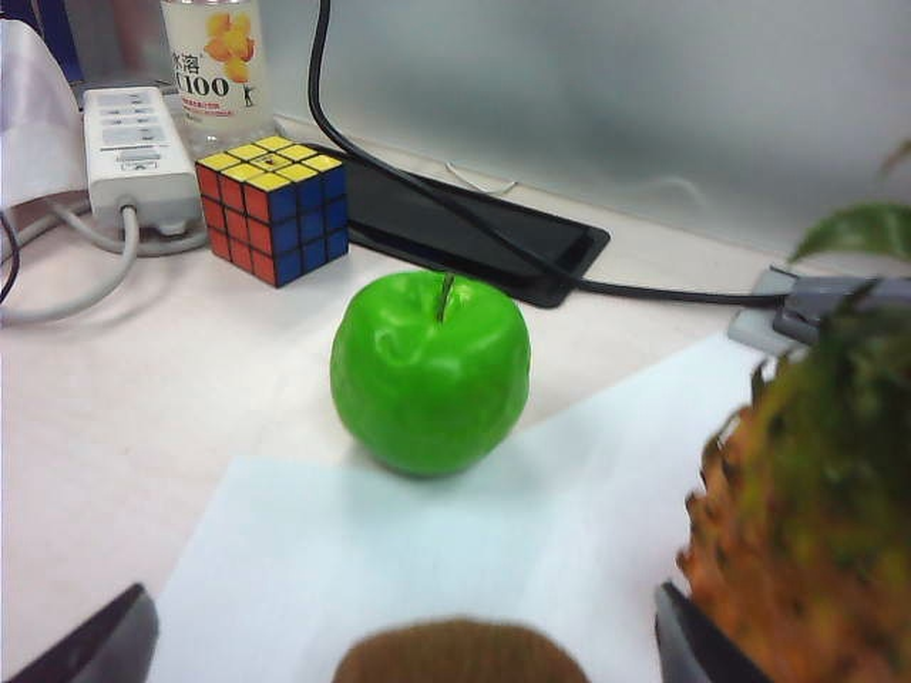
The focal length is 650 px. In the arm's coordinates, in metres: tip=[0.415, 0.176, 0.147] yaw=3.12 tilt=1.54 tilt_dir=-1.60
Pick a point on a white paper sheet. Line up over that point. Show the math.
White paper sheet: pixel (555, 537)
Going straight down, the gripper lands: below the image
Gap right in the image ≈ 0.050 m
Gap up in the image ≈ 0.103 m
Image right, in the arm's axes = (cos(yaw), sin(yaw)) = (cos(3.12), sin(3.12)) = (-1.000, 0.022)
Image up, in the arm's axes = (-sin(yaw), cos(yaw)) = (-0.022, -1.000)
Move = gap right · image right + gap up · image up = 0.050 · (-1.000, 0.022) + 0.103 · (-0.022, -1.000) = (-0.052, -0.102) m
New position = tip + move = (0.415, 0.176) + (-0.052, -0.102) = (0.363, 0.074) m
Length of the move = √((-0.052)² + (-0.102)²) = 0.114 m
Lined up before the move (within 0.02 m)? 0.114 ≥ 0.02, so no
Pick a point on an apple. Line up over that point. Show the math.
Apple: pixel (432, 349)
Going straight down, the gripper lands: below the image
Gap right in the image ≈ -0.002 m
Gap up in the image ≈ 0.123 m
Image right, in the arm's axes = (cos(yaw), sin(yaw)) = (cos(3.12), sin(3.12)) = (-1.000, 0.022)
Image up, in the arm's axes = (-sin(yaw), cos(yaw)) = (-0.022, -1.000)
Move = gap right · image right + gap up · image up = -0.002 · (-1.000, 0.022) + 0.123 · (-0.022, -1.000) = (-0.001, -0.123) m
New position = tip + move = (0.415, 0.176) + (-0.001, -0.123) = (0.414, 0.053) m
Length of the move = √((-0.001)² + (-0.123)²) = 0.123 m
Lined up before the move (within 0.02 m)? 0.123 ≥ 0.02, so no
